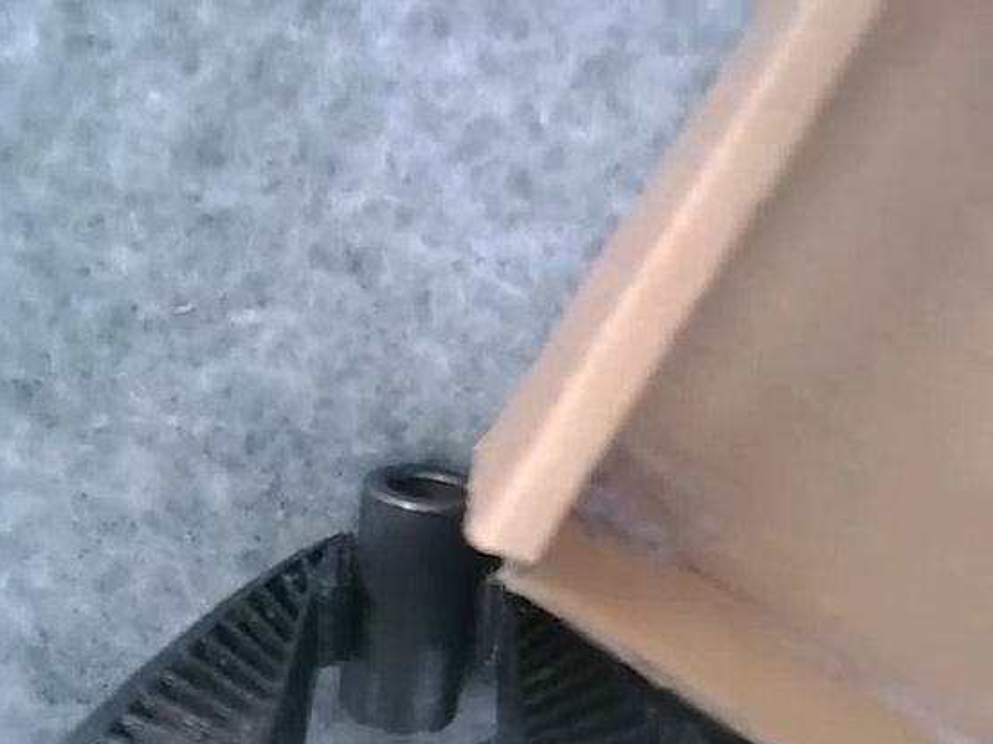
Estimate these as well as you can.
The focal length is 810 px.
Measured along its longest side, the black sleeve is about 0.043 meters.
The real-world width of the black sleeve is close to 0.020 meters.
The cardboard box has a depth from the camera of 0.134 meters.
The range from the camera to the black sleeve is 0.124 meters.
